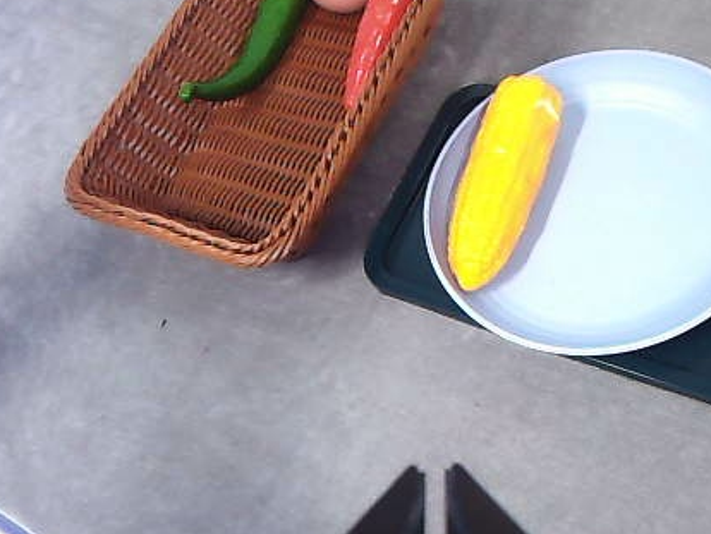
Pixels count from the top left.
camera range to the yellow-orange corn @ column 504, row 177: 17.0 inches
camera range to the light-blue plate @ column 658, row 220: 16.9 inches
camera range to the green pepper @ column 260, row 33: 22.8 inches
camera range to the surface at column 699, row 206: 16.6 inches
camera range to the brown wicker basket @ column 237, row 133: 22.8 inches
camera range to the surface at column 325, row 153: 18.2 inches
